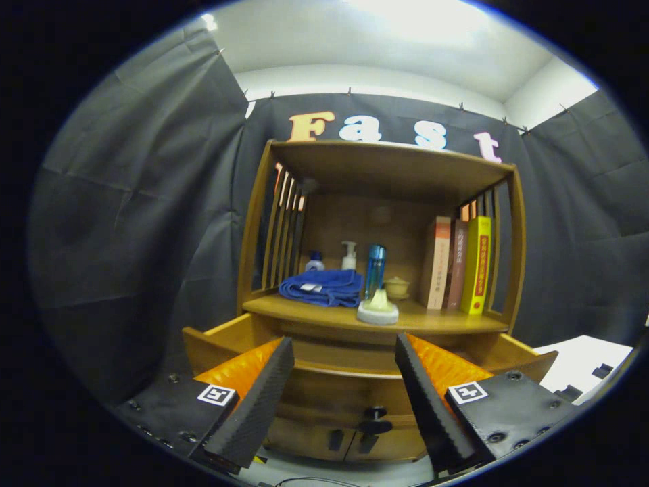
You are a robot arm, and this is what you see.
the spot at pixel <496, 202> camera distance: 17.6 in
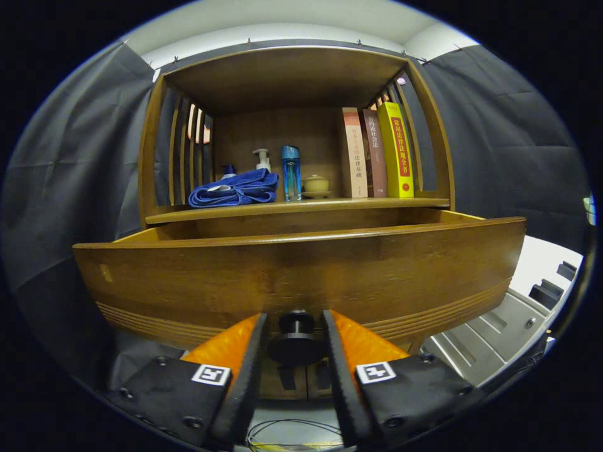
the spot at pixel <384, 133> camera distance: 17.4 in
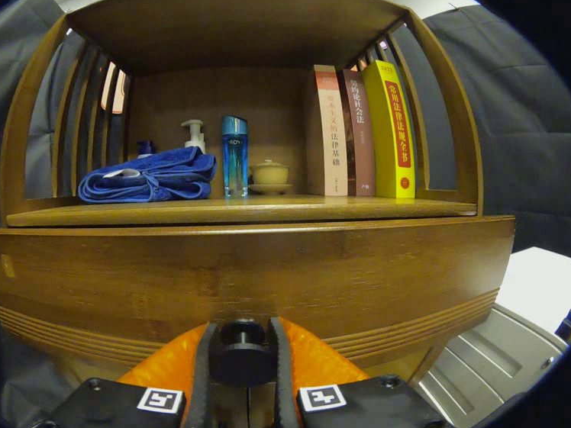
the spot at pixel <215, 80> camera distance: 20.6 in
